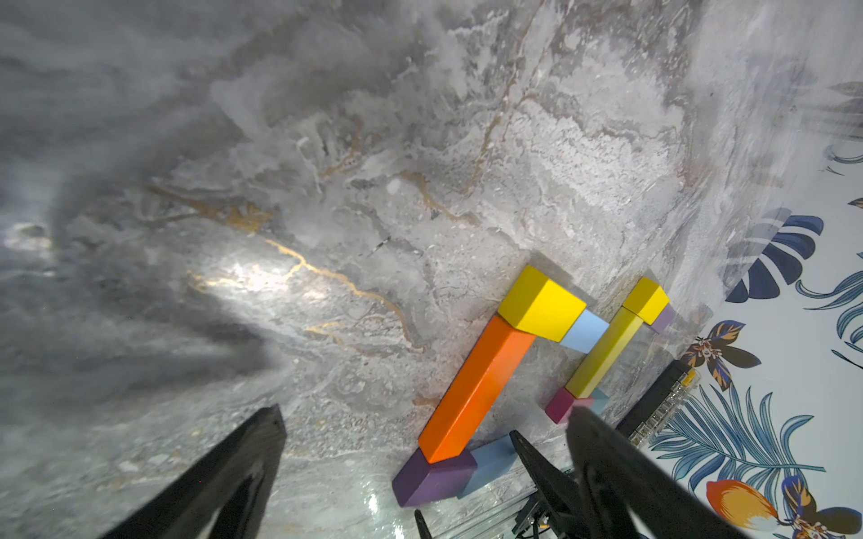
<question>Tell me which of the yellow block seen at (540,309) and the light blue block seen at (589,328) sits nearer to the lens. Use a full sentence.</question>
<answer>In this photo, of the yellow block seen at (540,309) and the light blue block seen at (589,328), the one closer to the camera is the yellow block.</answer>
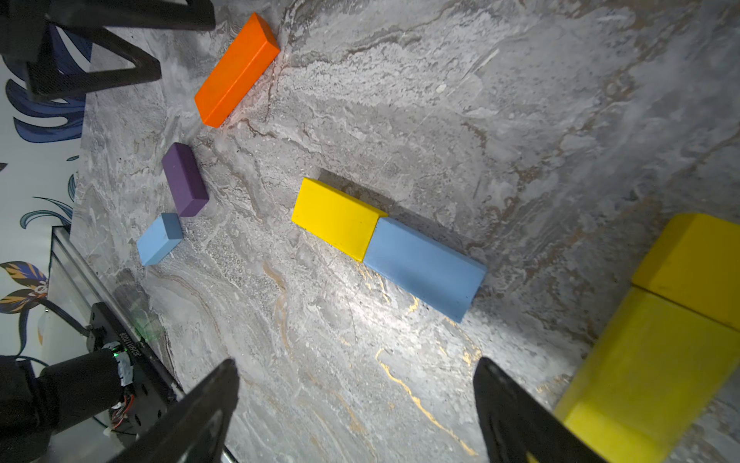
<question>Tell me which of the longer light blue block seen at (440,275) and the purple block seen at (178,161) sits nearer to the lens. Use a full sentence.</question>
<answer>In this photo, of the longer light blue block seen at (440,275) and the purple block seen at (178,161), the one closer to the camera is the longer light blue block.</answer>
